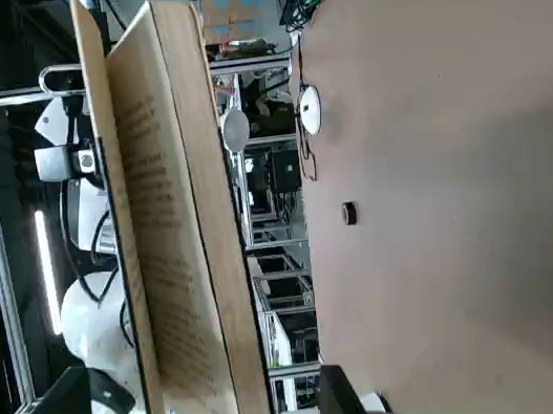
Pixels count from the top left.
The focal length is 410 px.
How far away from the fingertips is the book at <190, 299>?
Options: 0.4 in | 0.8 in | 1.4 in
1.4 in
